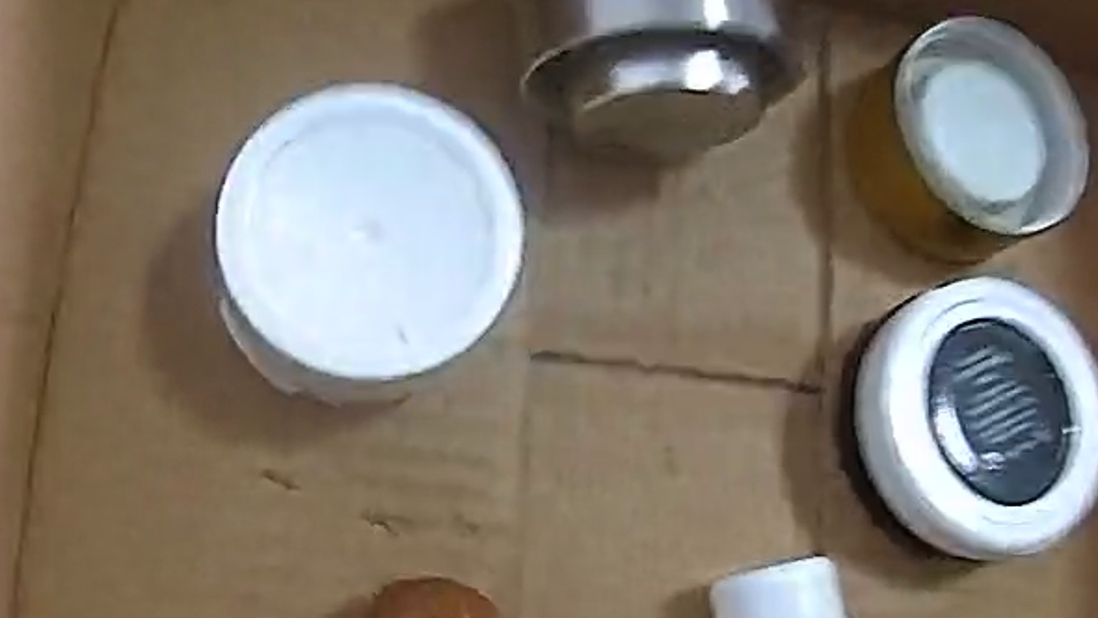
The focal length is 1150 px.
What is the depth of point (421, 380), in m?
0.25
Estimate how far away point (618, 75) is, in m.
0.25
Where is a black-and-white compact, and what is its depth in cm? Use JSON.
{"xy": [979, 416], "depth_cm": 26.7}
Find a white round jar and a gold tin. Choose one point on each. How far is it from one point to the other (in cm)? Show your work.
White round jar: pixel (367, 237), depth ≈ 24.6 cm
Gold tin: pixel (979, 131), depth ≈ 28.3 cm
Difference in the image plane ≈ 17.1 cm
Depth difference = 28.3 - 24.6 = 3.7 cm
Distance = sqrt(difference in the image plane^2 + depth difference^2) = sqrt(17.1^2 + 3.7^2) = 17.5 cm
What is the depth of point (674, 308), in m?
0.29
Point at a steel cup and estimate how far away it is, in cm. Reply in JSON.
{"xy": [659, 6], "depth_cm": 24.0}
